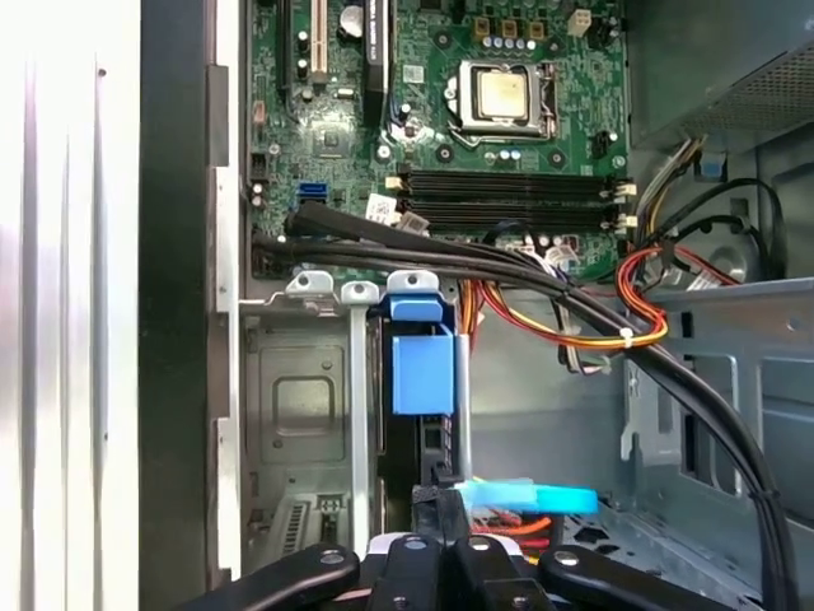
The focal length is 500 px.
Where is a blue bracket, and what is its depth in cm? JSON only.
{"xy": [422, 357], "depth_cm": 16.9}
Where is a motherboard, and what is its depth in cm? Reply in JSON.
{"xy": [450, 120], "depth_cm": 32.1}
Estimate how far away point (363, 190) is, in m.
0.31
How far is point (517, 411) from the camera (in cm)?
33.6
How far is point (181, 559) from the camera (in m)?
0.14
